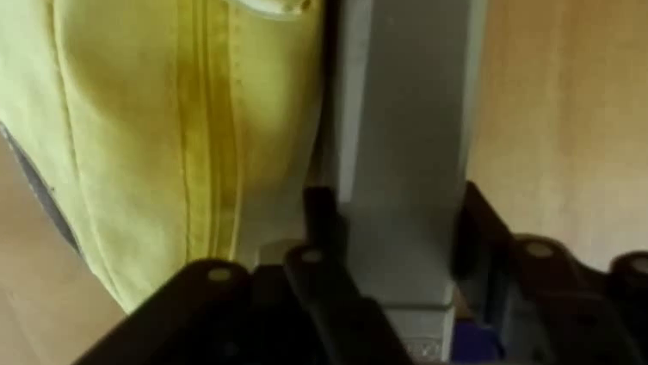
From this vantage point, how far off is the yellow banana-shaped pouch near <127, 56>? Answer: Approx. 13.0 cm.
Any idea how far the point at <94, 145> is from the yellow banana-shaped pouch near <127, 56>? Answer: Approx. 2.5 cm.
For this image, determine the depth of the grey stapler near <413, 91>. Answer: Approx. 13.9 cm.
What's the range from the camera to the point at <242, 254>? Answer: Approx. 16.9 cm.
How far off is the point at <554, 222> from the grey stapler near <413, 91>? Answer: Approx. 10.2 cm.
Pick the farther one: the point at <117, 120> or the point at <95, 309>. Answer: The point at <95, 309>.
